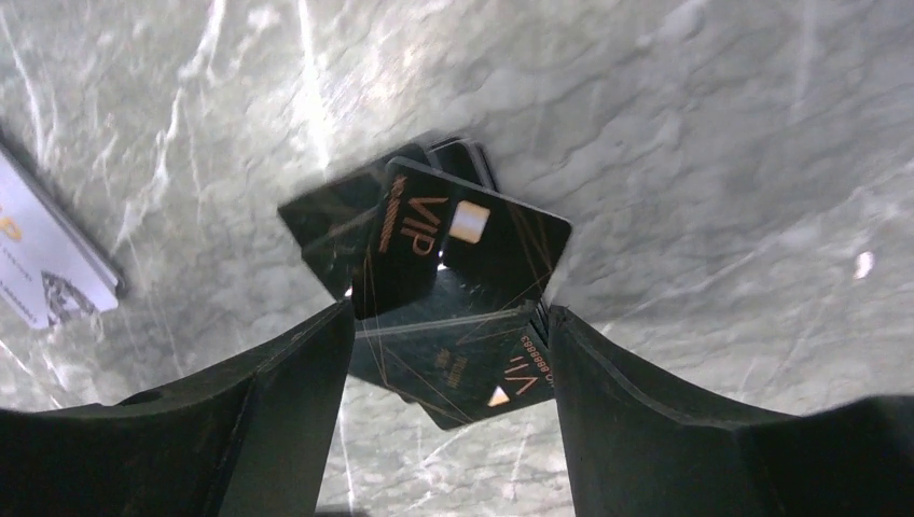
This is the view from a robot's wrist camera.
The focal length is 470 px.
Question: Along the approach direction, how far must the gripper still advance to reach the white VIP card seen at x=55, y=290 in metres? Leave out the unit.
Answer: 0.024

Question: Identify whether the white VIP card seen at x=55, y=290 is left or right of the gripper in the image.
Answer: left

